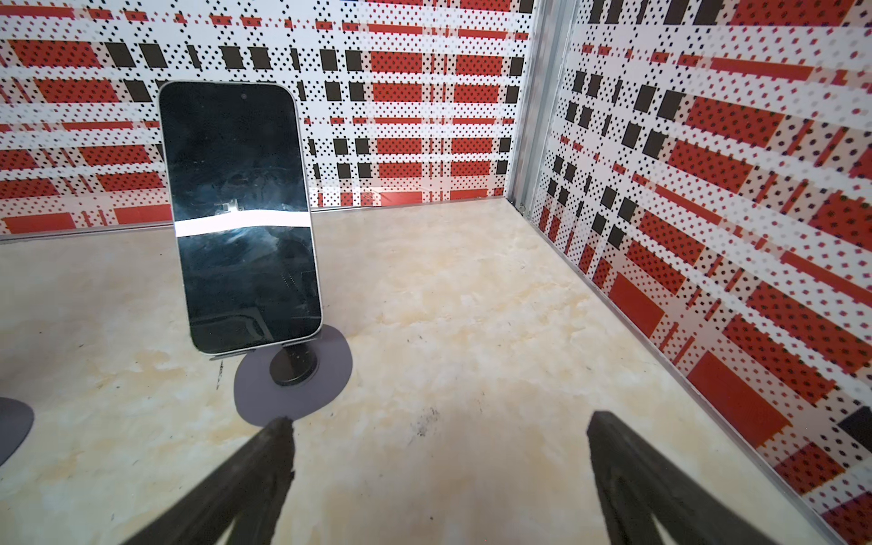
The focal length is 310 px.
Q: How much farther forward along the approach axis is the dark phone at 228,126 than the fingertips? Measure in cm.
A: ~13.2 centimeters
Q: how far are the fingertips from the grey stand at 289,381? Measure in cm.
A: ~17.4 centimeters
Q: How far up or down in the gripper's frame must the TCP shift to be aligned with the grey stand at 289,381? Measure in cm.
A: 8.2 centimeters down
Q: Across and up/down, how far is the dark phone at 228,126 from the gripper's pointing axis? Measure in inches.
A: 5.0 inches left, 3.1 inches up
